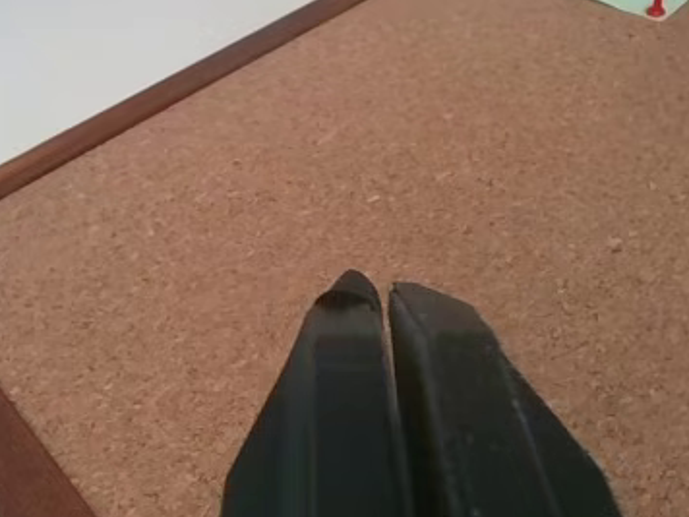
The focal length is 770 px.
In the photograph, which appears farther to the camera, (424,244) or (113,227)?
(113,227)

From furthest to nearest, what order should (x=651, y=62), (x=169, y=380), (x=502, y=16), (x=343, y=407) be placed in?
(x=502, y=16), (x=651, y=62), (x=169, y=380), (x=343, y=407)

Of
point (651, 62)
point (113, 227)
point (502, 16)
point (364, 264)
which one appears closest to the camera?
point (364, 264)

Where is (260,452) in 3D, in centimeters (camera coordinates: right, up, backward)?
(-0.8, -1.7, -6.8)

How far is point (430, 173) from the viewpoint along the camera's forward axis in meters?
0.274

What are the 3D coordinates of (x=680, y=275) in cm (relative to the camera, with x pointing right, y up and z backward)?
(9.7, -0.5, -22.4)

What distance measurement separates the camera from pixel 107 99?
0.362m

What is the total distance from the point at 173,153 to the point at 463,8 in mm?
160

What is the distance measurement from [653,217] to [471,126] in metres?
0.078

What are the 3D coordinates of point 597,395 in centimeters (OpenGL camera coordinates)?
(6.4, -3.6, -19.8)

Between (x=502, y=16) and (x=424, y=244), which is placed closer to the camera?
(x=424, y=244)

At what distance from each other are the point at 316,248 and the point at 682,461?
4.88 inches

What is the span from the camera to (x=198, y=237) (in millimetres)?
264

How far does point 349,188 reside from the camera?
10.74 inches

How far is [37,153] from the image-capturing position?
0.313 m

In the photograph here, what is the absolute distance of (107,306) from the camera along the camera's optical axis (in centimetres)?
24.4

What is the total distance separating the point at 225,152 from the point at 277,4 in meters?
0.149

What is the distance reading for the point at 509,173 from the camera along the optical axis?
0.268 m

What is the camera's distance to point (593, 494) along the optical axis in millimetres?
65

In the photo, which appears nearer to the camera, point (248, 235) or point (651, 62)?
point (248, 235)

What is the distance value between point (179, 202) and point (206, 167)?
0.072ft

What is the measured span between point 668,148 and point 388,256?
0.109 meters

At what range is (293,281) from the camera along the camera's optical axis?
24.2 cm
